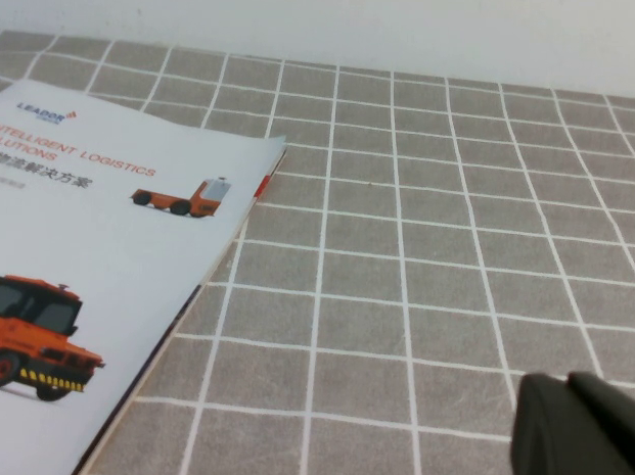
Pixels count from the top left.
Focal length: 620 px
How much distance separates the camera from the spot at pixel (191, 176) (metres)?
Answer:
Approximately 0.416 m.
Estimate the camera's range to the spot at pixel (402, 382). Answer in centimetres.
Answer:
Maybe 30.3 cm.
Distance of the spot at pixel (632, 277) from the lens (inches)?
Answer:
It's about 15.3 in away.
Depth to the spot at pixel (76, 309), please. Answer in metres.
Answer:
That's 0.314 m.
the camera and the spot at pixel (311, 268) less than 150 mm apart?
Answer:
nope
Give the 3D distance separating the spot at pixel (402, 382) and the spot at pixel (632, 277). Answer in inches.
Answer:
Best guess: 7.1 in.
